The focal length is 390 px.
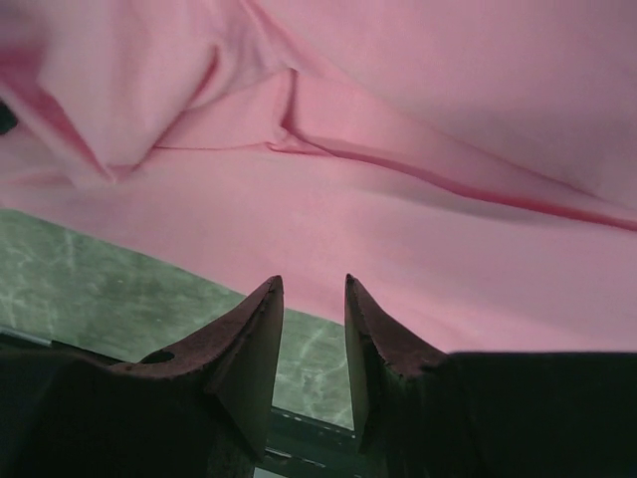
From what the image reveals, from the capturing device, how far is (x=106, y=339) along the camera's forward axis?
371 millimetres

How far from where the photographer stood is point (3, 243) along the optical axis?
0.327 meters

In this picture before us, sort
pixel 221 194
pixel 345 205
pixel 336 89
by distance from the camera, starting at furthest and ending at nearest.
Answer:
pixel 221 194, pixel 345 205, pixel 336 89

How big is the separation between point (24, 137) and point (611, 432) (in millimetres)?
311

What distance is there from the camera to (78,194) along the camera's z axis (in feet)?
0.859

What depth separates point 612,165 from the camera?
157 millimetres

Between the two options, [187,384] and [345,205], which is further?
[345,205]

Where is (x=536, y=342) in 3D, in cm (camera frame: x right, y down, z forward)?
(11.9, 5.9, 21.9)

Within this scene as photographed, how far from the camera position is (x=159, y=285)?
0.969ft

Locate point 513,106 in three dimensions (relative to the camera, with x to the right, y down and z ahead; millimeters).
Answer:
(74, -52, 155)

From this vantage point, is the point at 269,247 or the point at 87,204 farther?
the point at 87,204

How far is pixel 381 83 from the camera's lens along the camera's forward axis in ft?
0.541

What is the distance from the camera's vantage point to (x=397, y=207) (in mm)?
197

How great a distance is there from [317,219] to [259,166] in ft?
0.138

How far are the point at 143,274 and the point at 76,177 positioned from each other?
8.2cm

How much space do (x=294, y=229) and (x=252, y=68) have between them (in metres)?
0.089

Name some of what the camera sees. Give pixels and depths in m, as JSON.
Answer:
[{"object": "pink tee", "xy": [418, 249], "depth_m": 0.208}]

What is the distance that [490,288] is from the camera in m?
0.208
